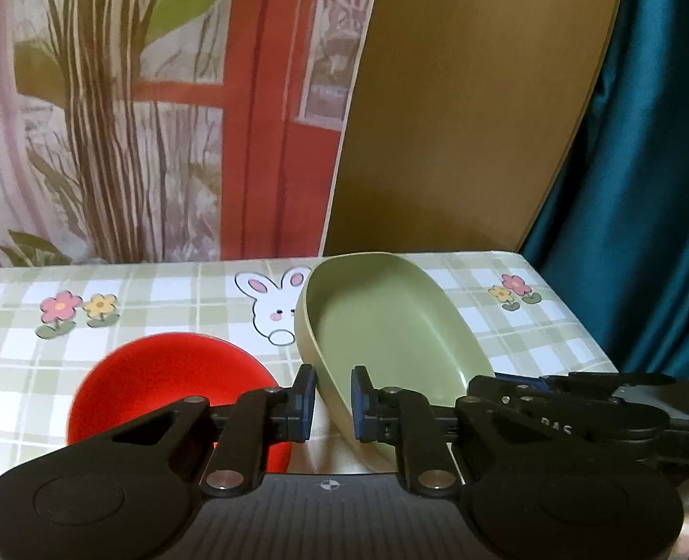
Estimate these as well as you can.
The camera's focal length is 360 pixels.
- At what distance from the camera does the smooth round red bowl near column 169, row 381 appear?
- Somewhere near 19.6 cm.
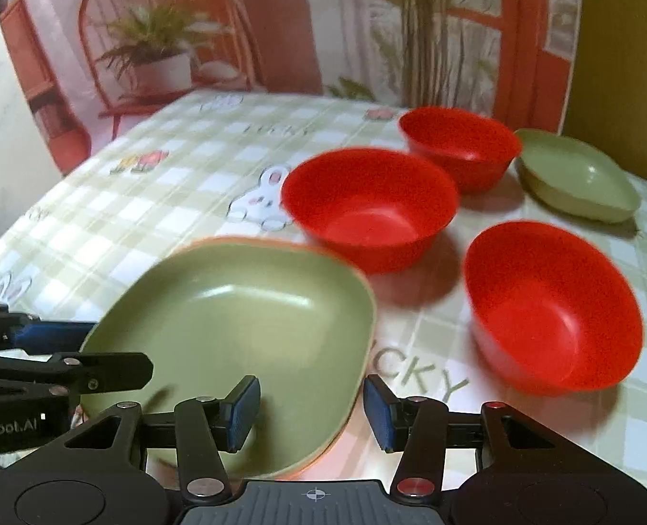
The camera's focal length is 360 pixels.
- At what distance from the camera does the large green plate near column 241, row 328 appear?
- Somewhere near 19.0 cm.
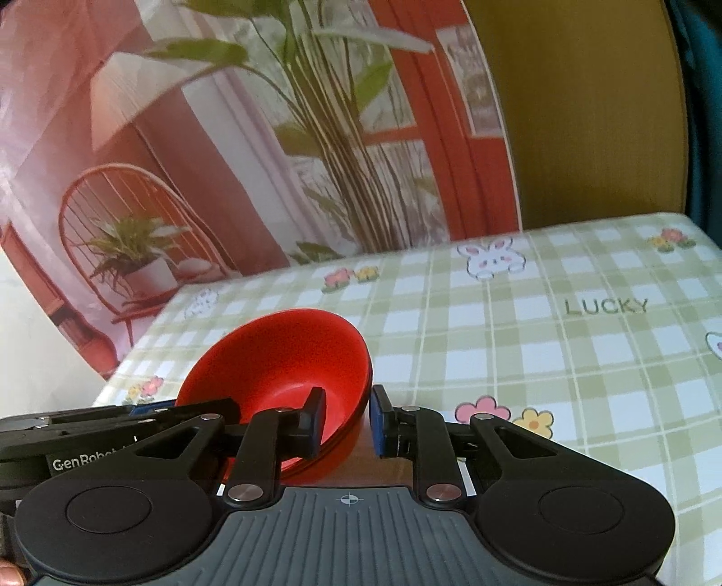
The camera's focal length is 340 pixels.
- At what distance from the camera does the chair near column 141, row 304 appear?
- Somewhere near 72.8 cm.
